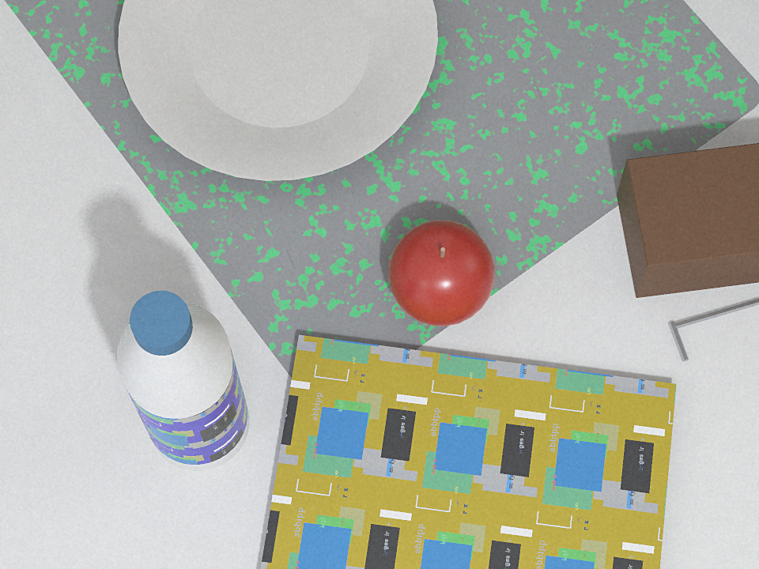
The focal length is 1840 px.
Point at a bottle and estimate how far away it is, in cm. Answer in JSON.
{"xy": [183, 382], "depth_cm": 94.4}
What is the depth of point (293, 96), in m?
1.158
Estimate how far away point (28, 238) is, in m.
1.132
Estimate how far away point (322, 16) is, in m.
1.177
